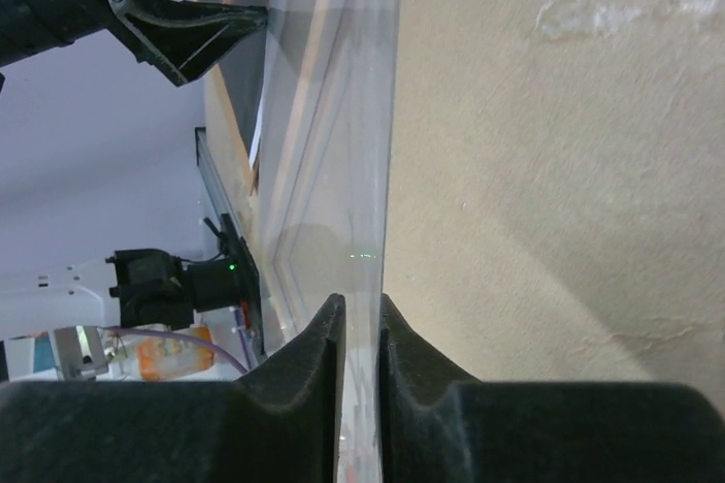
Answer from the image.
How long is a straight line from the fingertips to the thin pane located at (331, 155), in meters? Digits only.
0.154
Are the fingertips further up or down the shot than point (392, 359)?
up
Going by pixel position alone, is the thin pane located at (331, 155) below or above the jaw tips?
above
